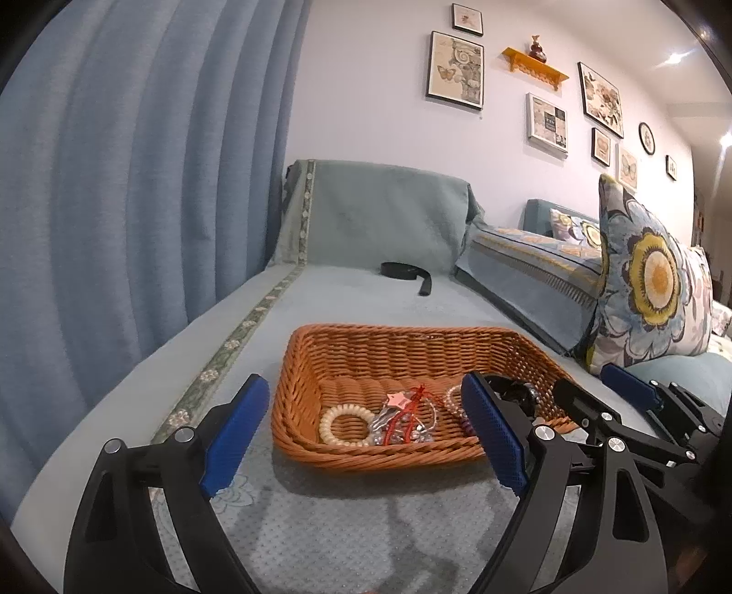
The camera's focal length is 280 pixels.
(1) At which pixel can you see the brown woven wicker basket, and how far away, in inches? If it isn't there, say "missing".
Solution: <402, 347>, 13 in
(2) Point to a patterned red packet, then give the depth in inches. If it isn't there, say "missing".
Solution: missing
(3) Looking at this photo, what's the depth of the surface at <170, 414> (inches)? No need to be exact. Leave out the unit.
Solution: 9
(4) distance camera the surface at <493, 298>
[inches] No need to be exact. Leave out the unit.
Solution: 32
